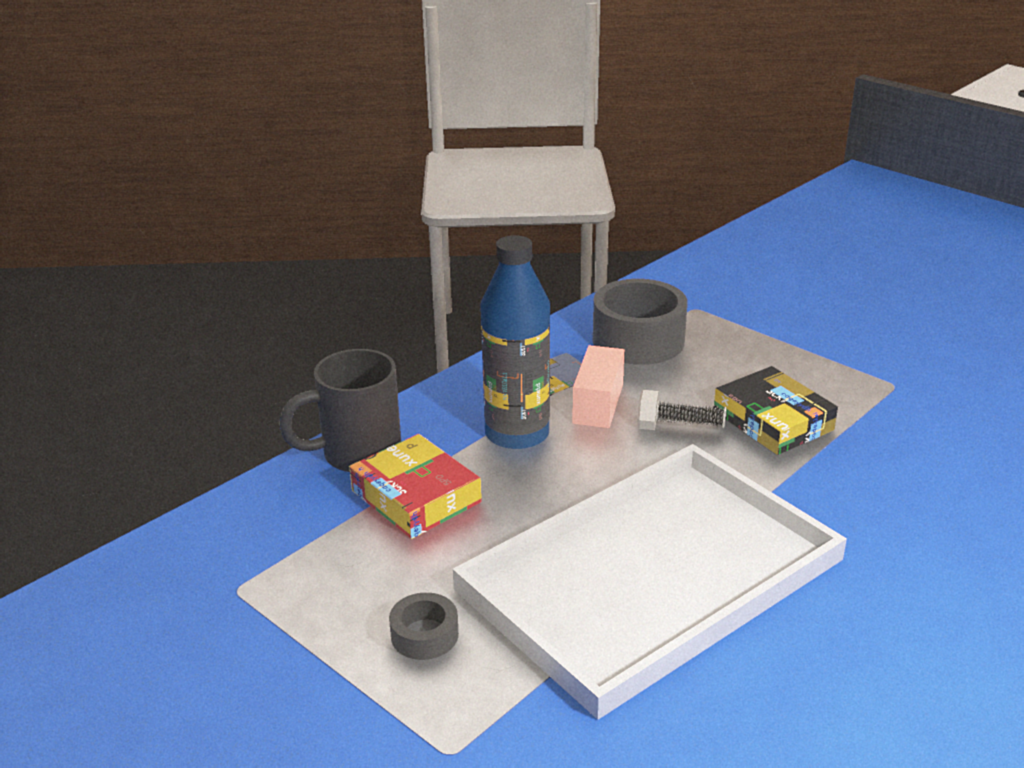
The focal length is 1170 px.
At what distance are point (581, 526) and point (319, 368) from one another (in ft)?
0.874

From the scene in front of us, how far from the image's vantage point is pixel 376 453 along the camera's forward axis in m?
1.002

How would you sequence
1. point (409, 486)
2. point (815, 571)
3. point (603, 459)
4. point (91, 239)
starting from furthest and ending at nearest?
point (91, 239)
point (603, 459)
point (409, 486)
point (815, 571)

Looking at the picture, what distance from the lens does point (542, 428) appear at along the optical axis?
3.454 feet

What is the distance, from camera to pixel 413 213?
342.0cm

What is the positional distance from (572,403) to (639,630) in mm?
309

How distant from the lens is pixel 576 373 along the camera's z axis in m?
1.158

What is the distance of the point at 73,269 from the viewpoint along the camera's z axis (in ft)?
11.353

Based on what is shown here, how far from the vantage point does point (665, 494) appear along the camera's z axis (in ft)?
3.239

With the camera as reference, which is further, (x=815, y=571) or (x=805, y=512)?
(x=805, y=512)

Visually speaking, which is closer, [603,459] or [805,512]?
[805,512]

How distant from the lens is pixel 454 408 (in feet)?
3.648

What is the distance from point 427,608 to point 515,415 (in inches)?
8.97

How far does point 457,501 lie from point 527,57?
6.809ft

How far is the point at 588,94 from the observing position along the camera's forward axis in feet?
9.448

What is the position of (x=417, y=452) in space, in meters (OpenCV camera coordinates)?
(-0.081, 0.059, 1.003)

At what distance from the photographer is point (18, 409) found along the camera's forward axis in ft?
9.261

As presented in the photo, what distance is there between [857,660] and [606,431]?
328 mm

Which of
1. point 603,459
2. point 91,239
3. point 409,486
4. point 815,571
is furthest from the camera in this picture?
point 91,239

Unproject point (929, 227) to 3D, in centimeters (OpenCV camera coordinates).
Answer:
(51.2, -19.2, 143.7)

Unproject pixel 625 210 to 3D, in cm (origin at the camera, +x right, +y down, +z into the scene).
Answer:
(33.3, -50.9, 343.4)

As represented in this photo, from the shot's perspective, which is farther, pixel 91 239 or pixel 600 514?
pixel 91 239

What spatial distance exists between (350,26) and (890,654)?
104.67 inches
